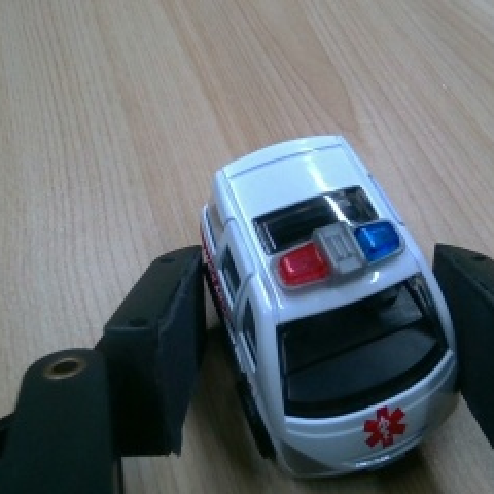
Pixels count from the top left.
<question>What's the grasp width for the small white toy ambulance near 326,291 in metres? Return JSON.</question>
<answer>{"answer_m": 0.037}</answer>
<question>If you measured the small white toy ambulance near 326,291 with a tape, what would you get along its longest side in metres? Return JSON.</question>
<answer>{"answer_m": 0.067}</answer>
